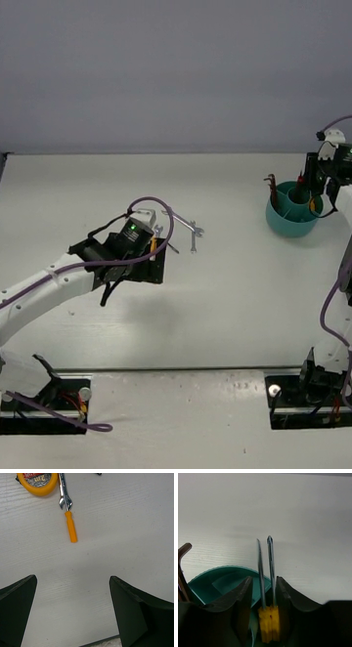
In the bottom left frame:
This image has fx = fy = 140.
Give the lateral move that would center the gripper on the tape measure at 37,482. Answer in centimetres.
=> 5.2 cm to the left.
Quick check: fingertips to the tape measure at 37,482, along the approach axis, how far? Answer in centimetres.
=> Something like 13.0 cm.
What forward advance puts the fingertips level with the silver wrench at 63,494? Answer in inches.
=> 5.6 in from the fingertips.
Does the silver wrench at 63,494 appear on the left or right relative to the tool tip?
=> I'm going with left.
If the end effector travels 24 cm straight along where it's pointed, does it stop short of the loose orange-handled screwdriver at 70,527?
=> No.
